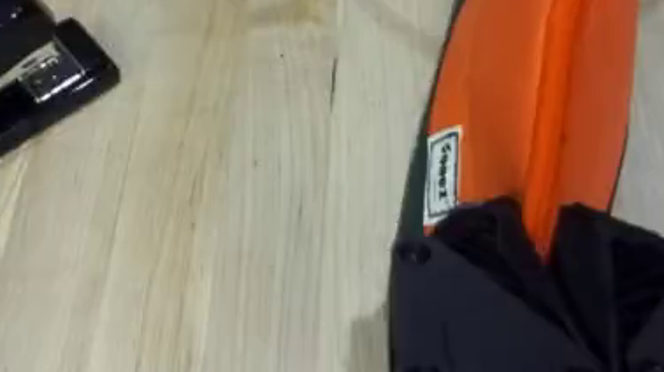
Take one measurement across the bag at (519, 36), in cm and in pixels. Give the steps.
Physical span ≈ 7.1 cm
Opposite edges: (454, 22), (633, 61)
Span in the image = √((633 - 454)² + (61 - 22)²) = 183 px
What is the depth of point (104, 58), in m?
0.305
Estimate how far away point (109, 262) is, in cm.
27.3
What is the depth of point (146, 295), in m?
0.268
